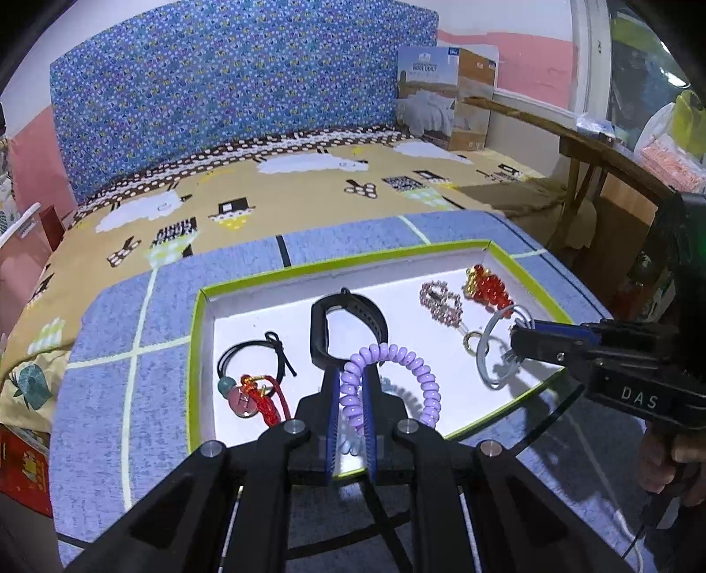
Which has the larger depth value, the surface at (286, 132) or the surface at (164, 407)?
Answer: surface at (286, 132)
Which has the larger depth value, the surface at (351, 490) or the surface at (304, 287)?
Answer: surface at (304, 287)
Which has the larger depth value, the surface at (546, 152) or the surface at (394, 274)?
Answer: surface at (546, 152)
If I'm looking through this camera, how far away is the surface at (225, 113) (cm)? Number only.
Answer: 86.5
